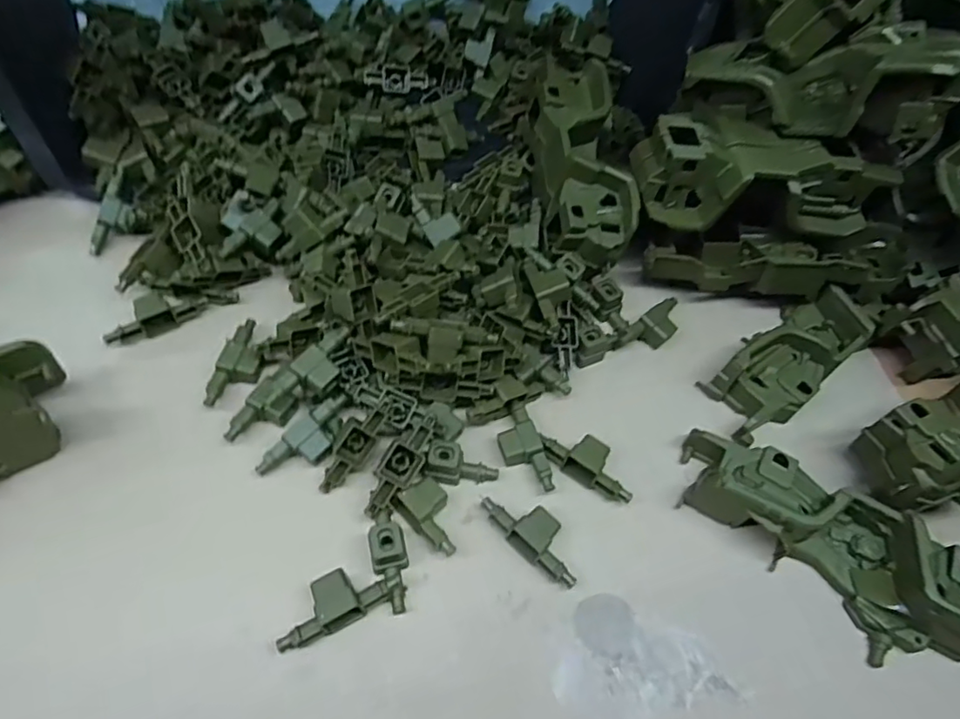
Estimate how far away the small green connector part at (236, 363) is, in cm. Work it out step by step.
Endpoints: (249, 319), (212, 407)
Physical size ≈ 6.4 cm
Size in pixels = sqrt((249 - 212)^2 + (407 - 319)^2) = 95 px
Focal length ≈ 590 px
Distance from the camera = focal length * physical size / size in pixels = 590 * 6.4 / 95 = 39.7 cm
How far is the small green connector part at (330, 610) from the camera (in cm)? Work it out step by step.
Endpoints: (277, 649), (397, 580)
Physical size ≈ 7.5 cm
Size in pixels = sqrt((397 - 277)^2 + (649 - 580)^2) = 138 px
Distance from the camera = focal length * physical size / size in pixels = 590 * 7.5 / 138 = 32.1 cm
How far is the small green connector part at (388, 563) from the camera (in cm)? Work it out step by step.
Endpoints: (382, 513), (400, 614)
Physical size ≈ 5.8 cm
Size in pixels = sqrt((400 - 382)^2 + (614 - 513)^2) = 103 px
Distance from the camera = focal length * physical size / size in pixels = 590 * 5.8 / 103 = 33.2 cm
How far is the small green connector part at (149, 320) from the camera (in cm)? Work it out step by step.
Endpoints: (102, 339), (204, 297)
Physical size ≈ 7.7 cm
Size in pixels = sqrt((204 - 102)^2 + (339 - 297)^2) = 110 px
Distance from the camera = focal length * physical size / size in pixels = 590 * 7.7 / 110 = 41.3 cm
